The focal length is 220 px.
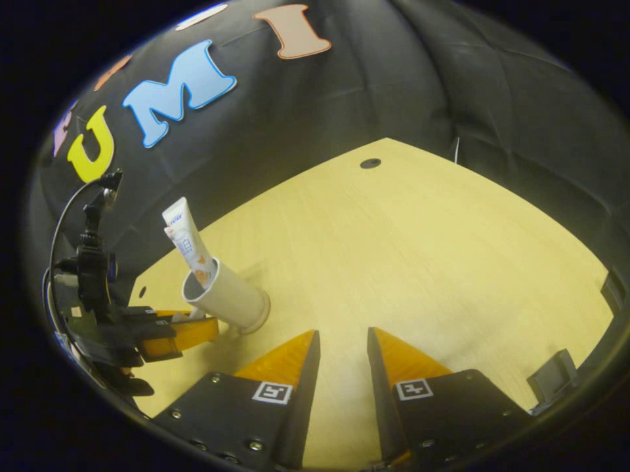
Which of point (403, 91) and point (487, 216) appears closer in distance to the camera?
point (487, 216)

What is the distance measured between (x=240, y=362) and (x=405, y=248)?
31.3cm

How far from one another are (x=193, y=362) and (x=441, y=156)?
95.1 centimetres

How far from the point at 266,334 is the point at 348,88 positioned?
27.43 inches

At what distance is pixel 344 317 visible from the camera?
24.1 centimetres

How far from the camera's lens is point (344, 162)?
55.9 centimetres

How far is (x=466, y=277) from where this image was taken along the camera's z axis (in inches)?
7.97

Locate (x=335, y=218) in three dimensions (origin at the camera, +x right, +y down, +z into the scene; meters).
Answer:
(0.038, -0.037, 0.389)

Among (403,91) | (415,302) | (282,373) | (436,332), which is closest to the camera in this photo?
(282,373)

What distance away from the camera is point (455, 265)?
0.723 feet

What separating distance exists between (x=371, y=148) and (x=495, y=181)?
39.9 cm

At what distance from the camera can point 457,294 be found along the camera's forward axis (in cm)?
19.5

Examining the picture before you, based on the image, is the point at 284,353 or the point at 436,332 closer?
the point at 284,353

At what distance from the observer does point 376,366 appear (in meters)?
0.096

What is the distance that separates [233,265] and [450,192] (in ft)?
1.504

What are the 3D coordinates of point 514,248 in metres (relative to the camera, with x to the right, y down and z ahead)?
(0.266, 0.018, 0.187)

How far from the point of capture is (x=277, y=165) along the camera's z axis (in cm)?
58.5

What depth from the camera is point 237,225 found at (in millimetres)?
549

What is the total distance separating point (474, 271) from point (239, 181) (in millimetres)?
620

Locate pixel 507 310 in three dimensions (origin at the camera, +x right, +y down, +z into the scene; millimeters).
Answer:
(212, 95, 146)

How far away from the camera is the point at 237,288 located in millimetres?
260

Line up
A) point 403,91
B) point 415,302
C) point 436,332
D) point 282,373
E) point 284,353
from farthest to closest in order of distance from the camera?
point 403,91 > point 415,302 > point 436,332 > point 284,353 > point 282,373

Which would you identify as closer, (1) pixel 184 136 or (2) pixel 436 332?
(2) pixel 436 332
